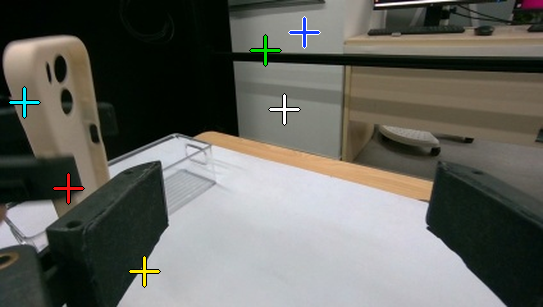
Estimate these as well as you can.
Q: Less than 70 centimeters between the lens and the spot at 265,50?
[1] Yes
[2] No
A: 2
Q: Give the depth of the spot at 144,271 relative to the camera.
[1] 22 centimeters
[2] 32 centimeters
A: 2
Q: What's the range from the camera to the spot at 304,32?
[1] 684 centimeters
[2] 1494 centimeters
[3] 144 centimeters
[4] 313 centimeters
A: 3
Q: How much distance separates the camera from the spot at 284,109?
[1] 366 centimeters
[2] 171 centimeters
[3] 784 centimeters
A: 2
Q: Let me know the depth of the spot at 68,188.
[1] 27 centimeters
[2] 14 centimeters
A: 2
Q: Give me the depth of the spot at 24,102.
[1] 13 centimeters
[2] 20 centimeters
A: 1
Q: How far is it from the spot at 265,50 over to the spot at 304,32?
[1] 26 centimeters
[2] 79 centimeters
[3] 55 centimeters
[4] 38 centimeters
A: 1
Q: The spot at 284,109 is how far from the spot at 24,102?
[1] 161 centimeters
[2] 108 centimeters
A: 1
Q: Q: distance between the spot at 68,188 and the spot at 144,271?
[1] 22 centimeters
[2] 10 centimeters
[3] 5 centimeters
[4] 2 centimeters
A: 1
